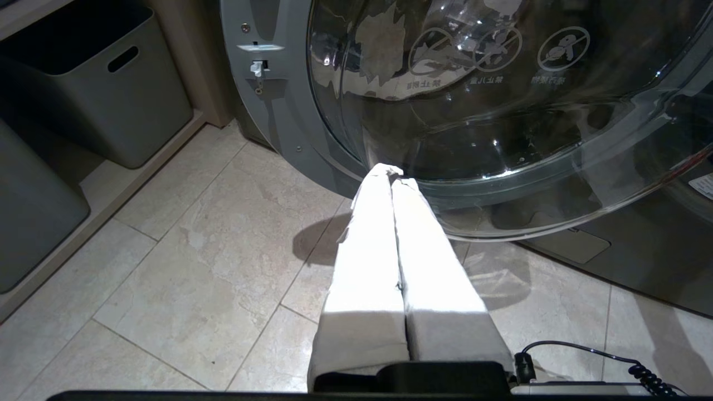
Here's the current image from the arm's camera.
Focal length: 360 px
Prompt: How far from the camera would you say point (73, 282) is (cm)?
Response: around 83.0 cm

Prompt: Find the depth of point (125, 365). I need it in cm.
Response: around 73.8 cm

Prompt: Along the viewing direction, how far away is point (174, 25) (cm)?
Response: around 81.2 cm

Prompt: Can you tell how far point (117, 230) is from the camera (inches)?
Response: around 35.2 in

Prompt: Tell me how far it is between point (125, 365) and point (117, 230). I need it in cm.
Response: around 32.8 cm

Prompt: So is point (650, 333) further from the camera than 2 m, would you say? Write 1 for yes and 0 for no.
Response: 0

